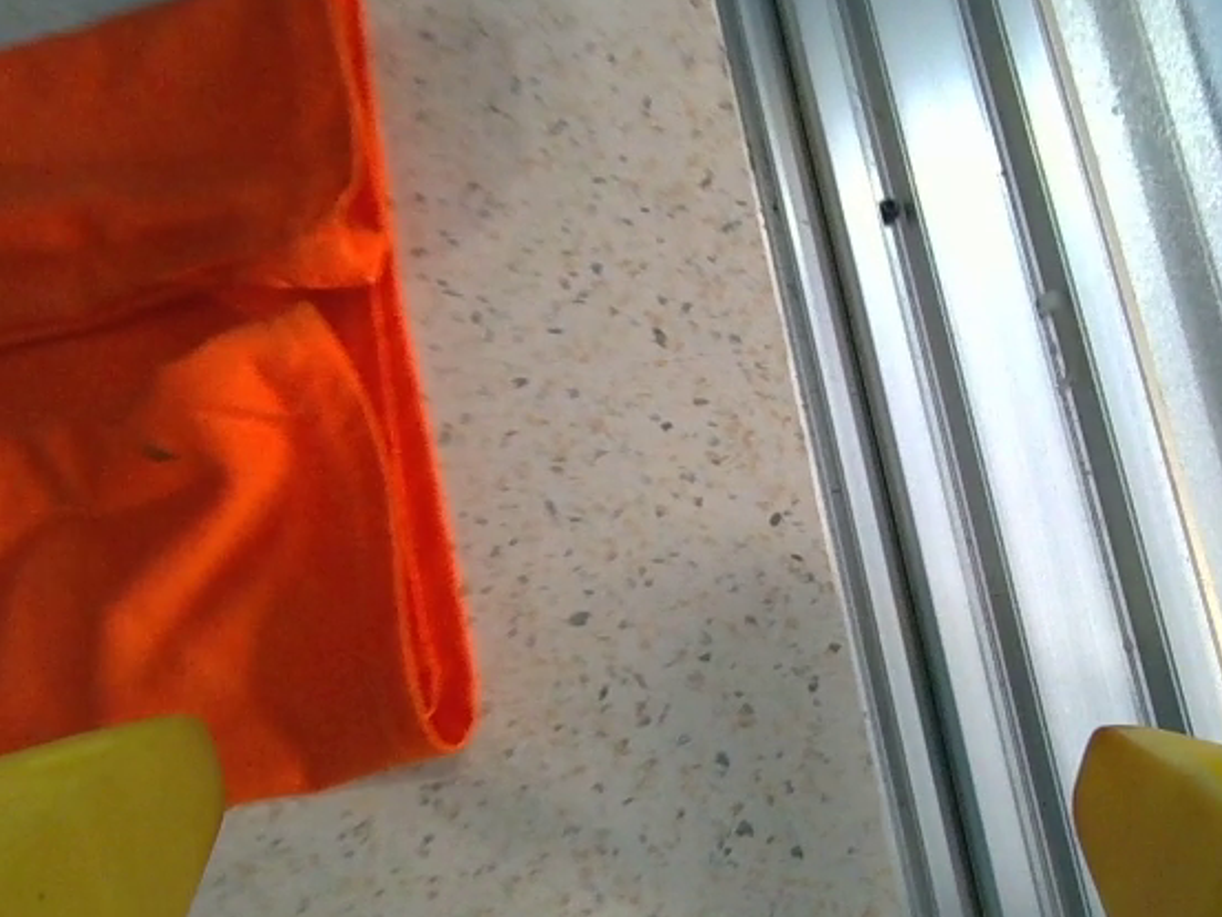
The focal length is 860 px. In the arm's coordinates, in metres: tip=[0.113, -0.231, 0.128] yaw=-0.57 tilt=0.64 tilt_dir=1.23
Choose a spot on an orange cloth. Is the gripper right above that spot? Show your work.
Orange cloth: pixel (182, 491)
Spot straight below the gripper: (726, 669)
Error right in the image ~ -0.131 m
Error up in the image ~ 0.041 m
Image right, in the arm's axes = (cos(yaw), sin(yaw)) = (cos(-0.57), sin(-0.57)) = (0.842, -0.540)
Image up, in the arm's axes = (-sin(yaw), cos(yaw)) = (0.540, 0.842)
Move = error right * image right + error up * image up = -0.131 * (0.842, -0.540) + 0.041 * (0.540, 0.842) = (-0.088, 0.105) m
New position = tip + move = (0.113, -0.231) + (-0.088, 0.105) = (0.025, -0.126) m
Length of the move = sqrt((-0.088)**2 + 0.105**2) = 0.137 m
Lined up (within 0.02 m)? 0.137 >= 0.02, so no
